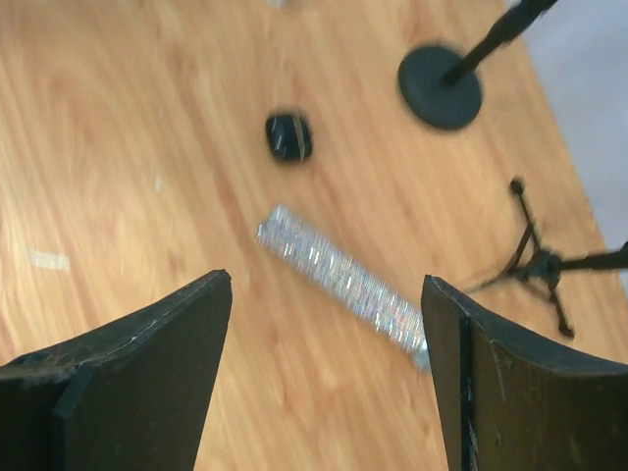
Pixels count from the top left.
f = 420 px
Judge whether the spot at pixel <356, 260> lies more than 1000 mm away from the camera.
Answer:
No
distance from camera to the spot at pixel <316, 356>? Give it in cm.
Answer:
About 40.4 cm from the camera.
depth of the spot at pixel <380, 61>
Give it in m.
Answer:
Roughly 0.477 m from the viewpoint.
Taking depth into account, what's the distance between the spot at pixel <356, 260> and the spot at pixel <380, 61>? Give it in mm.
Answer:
About 232 mm.
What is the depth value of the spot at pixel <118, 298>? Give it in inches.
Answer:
Estimated at 14.4 in.
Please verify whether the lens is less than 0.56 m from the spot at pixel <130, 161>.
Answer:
Yes
